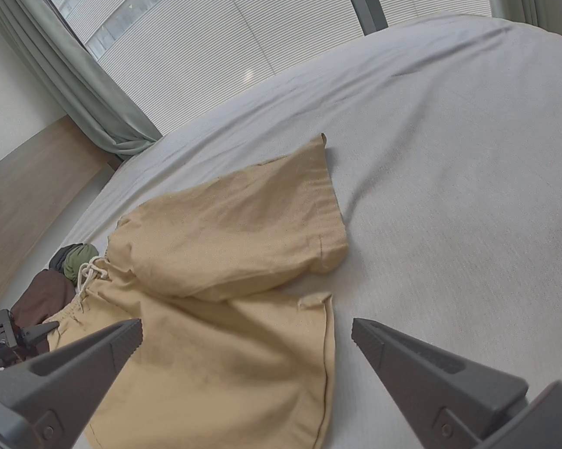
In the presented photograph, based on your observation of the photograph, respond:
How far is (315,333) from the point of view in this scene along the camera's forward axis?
0.136 meters

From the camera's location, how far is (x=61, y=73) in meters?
0.681

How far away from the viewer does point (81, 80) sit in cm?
75.6

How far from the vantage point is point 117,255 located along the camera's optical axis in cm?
28.2

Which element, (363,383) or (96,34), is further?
(96,34)

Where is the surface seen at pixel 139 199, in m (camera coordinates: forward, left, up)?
(0.534, 0.383, 0.065)

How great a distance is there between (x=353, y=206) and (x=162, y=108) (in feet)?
4.296

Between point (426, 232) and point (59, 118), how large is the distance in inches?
63.48

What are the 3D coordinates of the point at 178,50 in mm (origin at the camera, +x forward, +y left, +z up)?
(878, 497, 891)

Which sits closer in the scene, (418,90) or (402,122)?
(402,122)

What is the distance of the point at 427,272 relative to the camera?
14.7 cm

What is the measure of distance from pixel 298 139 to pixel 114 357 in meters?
0.360

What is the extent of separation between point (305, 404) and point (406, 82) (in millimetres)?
466

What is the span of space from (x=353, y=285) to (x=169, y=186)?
465mm

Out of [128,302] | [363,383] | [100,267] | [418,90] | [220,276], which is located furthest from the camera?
[100,267]

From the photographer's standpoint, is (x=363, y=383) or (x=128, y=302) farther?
(x=128, y=302)

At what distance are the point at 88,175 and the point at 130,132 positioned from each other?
34.4cm

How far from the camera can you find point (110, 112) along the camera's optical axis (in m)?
0.926

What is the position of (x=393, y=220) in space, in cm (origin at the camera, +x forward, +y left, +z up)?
(18.6, -9.6, 0.3)

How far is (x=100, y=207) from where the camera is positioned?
0.730 metres

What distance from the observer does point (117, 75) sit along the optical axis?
902mm

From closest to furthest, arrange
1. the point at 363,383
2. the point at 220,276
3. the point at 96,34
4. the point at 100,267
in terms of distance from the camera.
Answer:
the point at 363,383, the point at 220,276, the point at 100,267, the point at 96,34

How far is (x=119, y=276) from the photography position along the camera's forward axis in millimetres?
275
